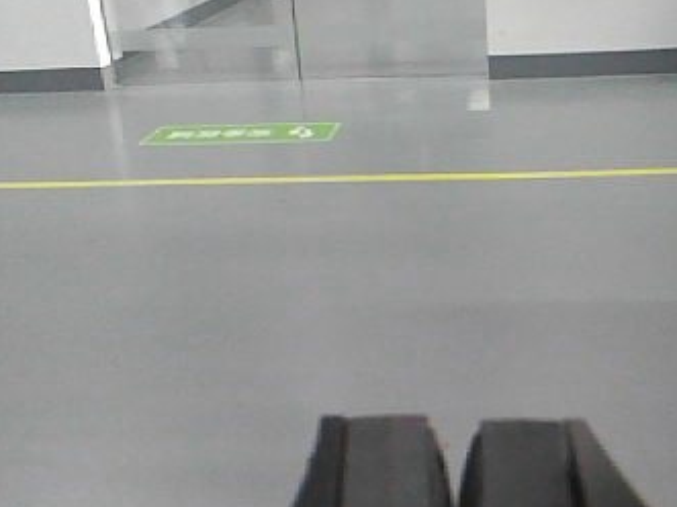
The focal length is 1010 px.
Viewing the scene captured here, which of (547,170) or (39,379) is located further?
(547,170)

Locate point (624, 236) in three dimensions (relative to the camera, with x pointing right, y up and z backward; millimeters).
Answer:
(758, 45, -2638)

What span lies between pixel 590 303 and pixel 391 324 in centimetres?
45.5

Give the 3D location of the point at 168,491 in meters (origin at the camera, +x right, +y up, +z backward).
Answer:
(-0.282, -0.402, -1.782)

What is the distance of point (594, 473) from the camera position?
0.335 feet

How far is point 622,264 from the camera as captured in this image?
246.9 cm

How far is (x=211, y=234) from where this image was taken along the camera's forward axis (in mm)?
2950

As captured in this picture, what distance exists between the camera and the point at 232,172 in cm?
349.3

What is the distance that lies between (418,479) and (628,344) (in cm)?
208.0

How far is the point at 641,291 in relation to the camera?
231.0 centimetres

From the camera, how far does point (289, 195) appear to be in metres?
3.225

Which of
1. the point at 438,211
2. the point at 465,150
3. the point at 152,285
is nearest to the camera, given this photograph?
the point at 152,285

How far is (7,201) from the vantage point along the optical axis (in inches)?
134.67

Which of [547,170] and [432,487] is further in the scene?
[547,170]

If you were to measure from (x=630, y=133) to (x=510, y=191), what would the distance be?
734mm

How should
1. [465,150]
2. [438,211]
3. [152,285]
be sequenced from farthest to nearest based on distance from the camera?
1. [465,150]
2. [438,211]
3. [152,285]

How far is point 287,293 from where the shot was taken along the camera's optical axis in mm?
2497

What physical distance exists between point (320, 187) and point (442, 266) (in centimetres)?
80.6

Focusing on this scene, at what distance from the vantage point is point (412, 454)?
10.6cm

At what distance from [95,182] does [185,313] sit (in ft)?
4.032

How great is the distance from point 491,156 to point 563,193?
451 mm

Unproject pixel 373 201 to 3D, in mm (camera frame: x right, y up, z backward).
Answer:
(106, 158, -3088)

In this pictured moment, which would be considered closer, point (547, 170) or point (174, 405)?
point (174, 405)
